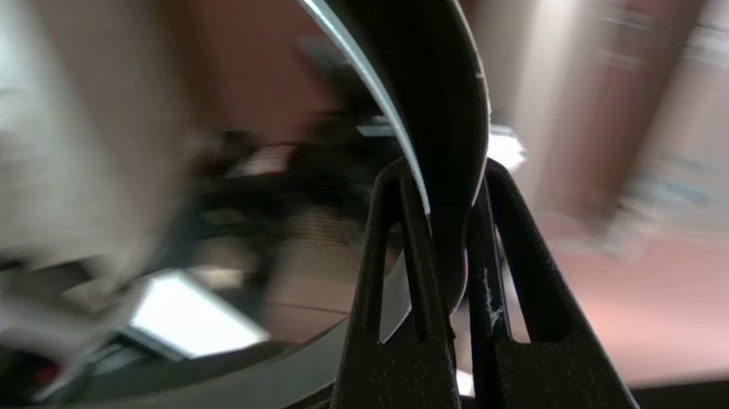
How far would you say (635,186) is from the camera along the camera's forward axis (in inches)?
53.59

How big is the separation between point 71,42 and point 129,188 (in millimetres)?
307

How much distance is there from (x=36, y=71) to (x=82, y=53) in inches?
3.99

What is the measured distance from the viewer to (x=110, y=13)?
41.28 inches

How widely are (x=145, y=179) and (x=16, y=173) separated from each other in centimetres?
31.2

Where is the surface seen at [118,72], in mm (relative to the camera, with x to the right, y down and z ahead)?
(-470, -253, 1086)

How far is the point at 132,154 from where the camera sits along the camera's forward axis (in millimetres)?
1152

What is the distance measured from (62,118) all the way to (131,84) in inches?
7.19

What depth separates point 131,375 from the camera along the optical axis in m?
0.44

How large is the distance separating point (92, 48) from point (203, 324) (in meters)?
0.70

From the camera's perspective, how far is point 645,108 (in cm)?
119.1

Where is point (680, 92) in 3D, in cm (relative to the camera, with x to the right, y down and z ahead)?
(66.5, -23.8, 115.1)

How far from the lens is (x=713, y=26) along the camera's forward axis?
40.74 inches

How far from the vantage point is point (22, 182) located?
91.6cm

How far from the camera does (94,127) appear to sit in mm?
1044

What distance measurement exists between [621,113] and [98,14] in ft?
3.50

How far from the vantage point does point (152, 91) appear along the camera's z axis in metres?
1.19

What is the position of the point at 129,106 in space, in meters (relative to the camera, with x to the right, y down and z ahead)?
(-0.465, -0.194, 1.128)

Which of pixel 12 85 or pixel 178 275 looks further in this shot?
pixel 12 85
